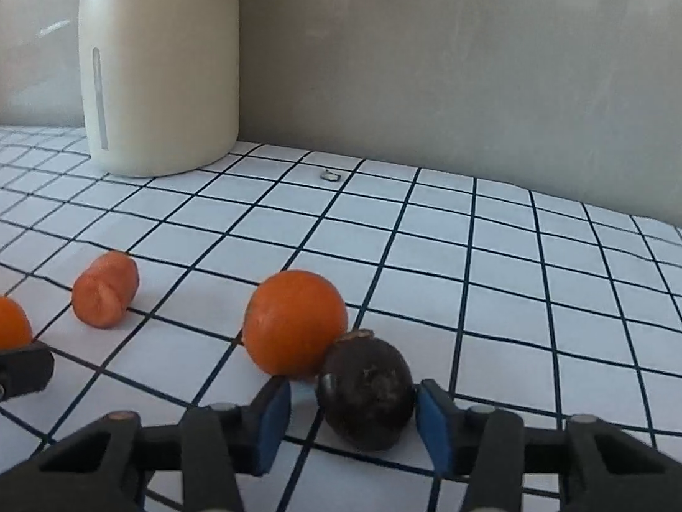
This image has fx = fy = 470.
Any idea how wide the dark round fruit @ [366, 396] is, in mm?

32

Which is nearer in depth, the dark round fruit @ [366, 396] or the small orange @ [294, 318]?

dark round fruit

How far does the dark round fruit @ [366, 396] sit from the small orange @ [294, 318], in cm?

4.4

